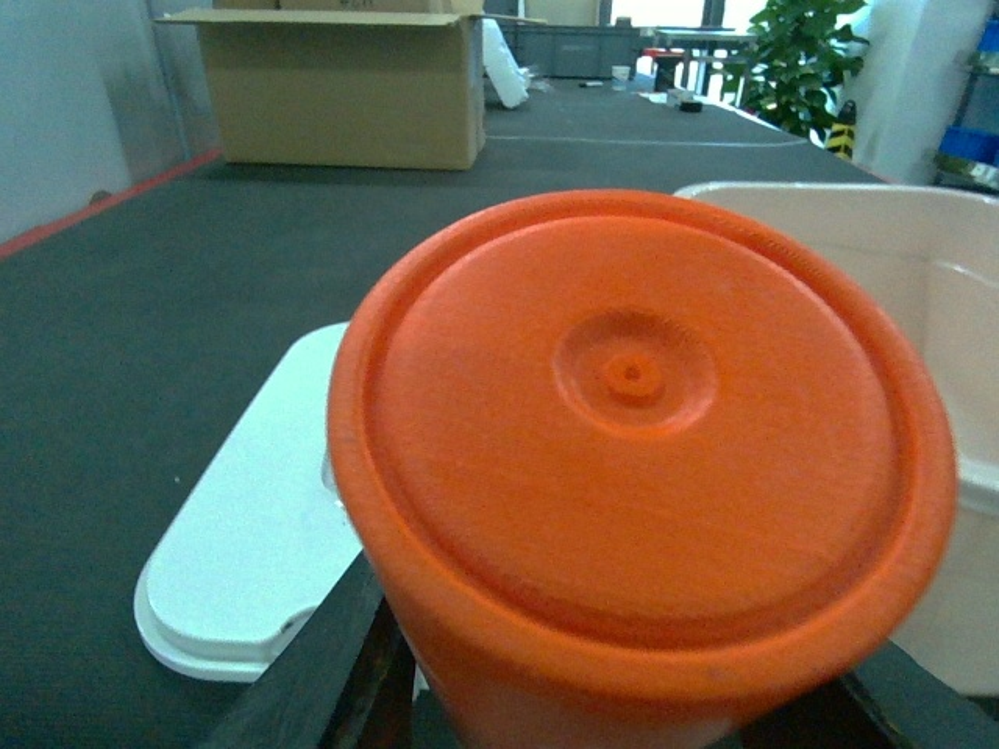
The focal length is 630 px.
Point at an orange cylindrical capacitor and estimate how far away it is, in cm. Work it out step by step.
Location: (640, 453)
Opposite edges: (515, 202), (768, 709)
Span in pixels = √((768 - 515)² + (709 - 202)²) = 567 px
True span ≈ 5.4 cm
Depth = focal length · true span / span in pixels = 630 · 5.4 / 567 = 6.0 cm
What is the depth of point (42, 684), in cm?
28.0
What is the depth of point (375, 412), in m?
0.059
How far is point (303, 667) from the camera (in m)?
0.066
